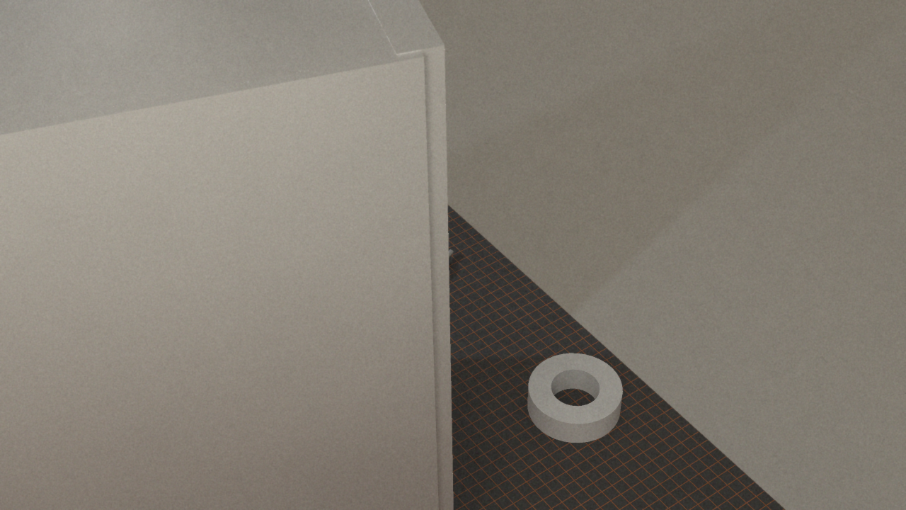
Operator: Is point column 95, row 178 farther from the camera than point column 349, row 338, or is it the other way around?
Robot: point column 349, row 338
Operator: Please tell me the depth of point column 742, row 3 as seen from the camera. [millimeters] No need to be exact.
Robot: I'd say 3009 millimetres.
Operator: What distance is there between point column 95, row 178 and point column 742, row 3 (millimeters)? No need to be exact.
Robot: Best guess: 2825 millimetres.
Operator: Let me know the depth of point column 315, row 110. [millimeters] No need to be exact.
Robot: About 381 millimetres.
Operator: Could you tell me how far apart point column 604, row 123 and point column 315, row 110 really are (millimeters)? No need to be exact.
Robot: Best guess: 2311 millimetres.
